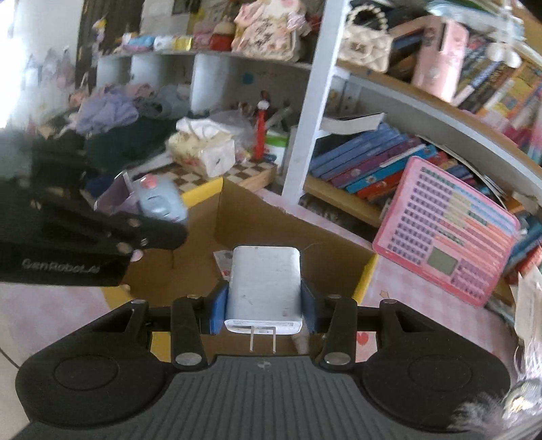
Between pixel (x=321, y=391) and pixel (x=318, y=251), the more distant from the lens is pixel (x=318, y=251).
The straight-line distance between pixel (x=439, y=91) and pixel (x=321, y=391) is 485 mm.
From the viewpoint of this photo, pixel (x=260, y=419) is 38 mm away.
